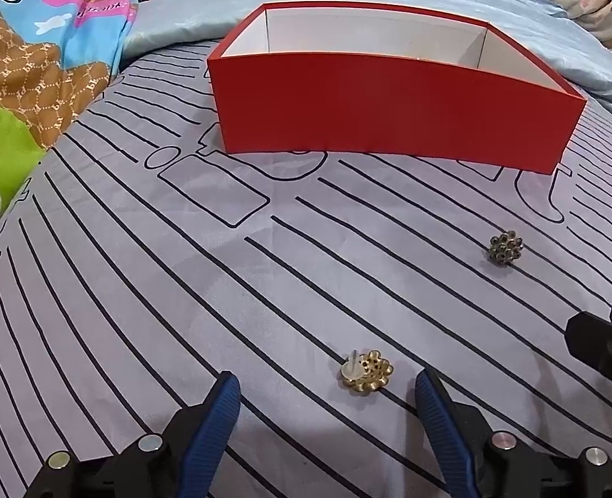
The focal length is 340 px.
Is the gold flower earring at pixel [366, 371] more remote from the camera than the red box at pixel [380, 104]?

No

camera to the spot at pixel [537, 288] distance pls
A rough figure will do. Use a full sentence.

The spot at pixel [537, 288] sits 14 centimetres from the camera.

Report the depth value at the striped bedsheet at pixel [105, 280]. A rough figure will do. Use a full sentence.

The camera sees the striped bedsheet at pixel [105, 280] at a depth of 15 centimetres.

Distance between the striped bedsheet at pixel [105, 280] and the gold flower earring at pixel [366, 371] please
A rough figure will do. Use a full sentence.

The distance from the striped bedsheet at pixel [105, 280] to the gold flower earring at pixel [366, 371] is 14 centimetres.

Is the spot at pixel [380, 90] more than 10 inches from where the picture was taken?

No

